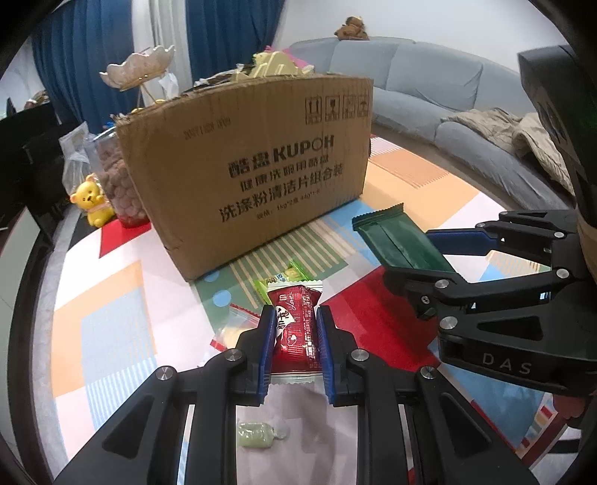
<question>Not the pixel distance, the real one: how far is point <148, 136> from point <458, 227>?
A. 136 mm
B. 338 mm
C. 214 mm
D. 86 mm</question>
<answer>B. 338 mm</answer>
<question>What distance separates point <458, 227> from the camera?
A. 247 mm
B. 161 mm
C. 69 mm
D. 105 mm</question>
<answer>A. 247 mm</answer>
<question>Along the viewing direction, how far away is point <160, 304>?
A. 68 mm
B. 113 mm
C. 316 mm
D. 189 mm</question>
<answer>D. 189 mm</answer>
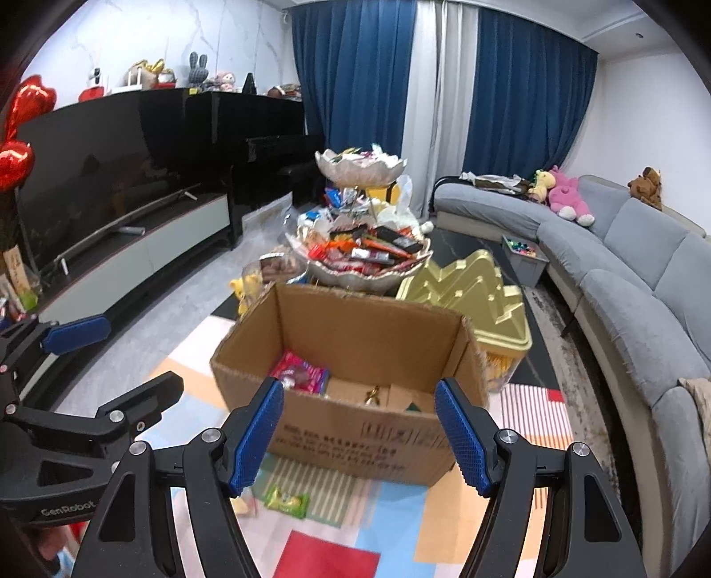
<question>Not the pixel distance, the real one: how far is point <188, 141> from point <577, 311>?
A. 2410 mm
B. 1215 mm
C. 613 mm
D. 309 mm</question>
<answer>A. 2410 mm</answer>
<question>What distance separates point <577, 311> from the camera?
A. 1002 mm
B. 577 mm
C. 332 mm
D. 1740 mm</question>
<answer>A. 1002 mm</answer>
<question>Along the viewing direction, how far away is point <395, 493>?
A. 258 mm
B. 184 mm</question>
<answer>A. 258 mm</answer>
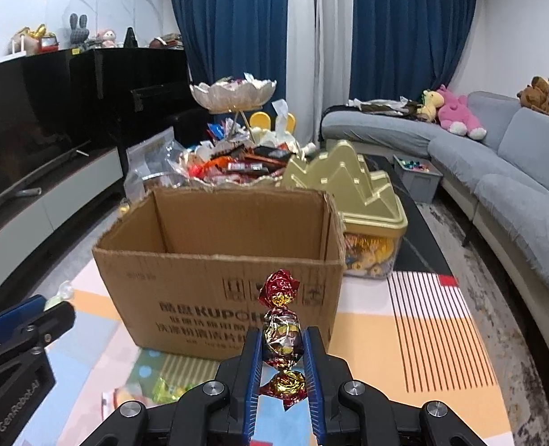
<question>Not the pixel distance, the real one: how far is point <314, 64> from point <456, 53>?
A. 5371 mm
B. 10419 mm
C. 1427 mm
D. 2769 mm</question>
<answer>C. 1427 mm</answer>
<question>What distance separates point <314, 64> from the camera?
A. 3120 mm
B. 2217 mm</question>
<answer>B. 2217 mm</answer>
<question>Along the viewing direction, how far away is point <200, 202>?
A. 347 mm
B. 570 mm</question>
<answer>A. 347 mm</answer>
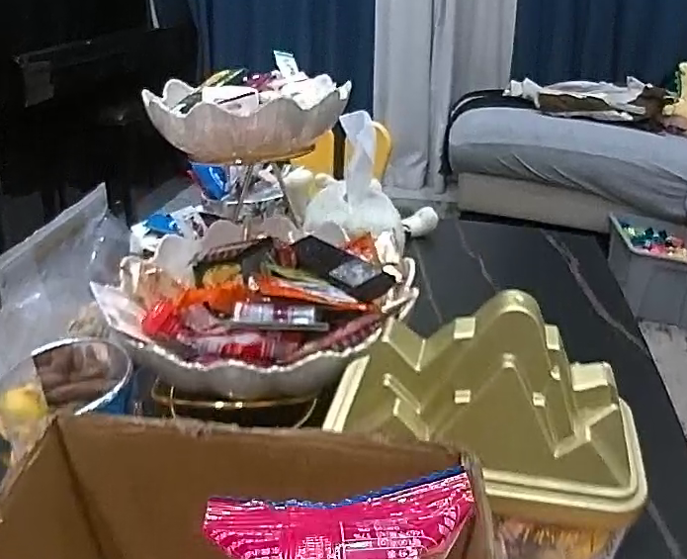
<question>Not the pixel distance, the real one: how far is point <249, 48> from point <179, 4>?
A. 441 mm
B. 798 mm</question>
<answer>A. 441 mm</answer>
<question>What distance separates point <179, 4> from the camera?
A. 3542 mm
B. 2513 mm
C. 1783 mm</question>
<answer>B. 2513 mm</answer>
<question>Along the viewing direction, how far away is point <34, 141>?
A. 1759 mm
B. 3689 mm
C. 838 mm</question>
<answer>A. 1759 mm</answer>
